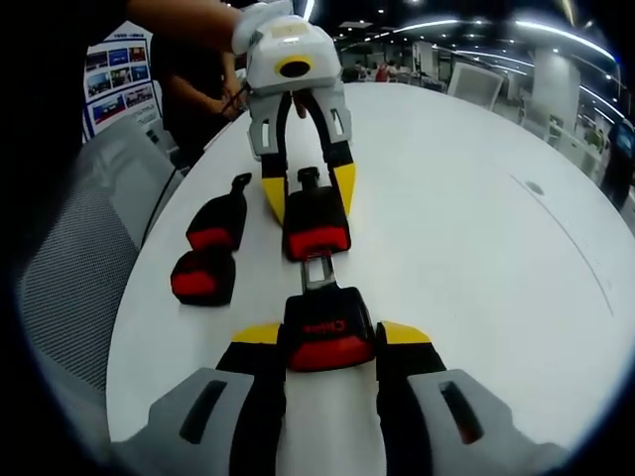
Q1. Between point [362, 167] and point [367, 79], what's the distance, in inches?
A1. My estimate is 208.6 in.

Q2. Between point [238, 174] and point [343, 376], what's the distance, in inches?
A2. My estimate is 12.5 in.

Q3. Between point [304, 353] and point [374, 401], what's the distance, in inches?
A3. My estimate is 2.2 in.

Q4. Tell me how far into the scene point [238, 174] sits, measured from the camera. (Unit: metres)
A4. Looks like 0.315 m.

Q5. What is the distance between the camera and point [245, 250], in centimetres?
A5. About 19.2 cm from the camera.

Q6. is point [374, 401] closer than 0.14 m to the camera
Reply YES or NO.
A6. YES

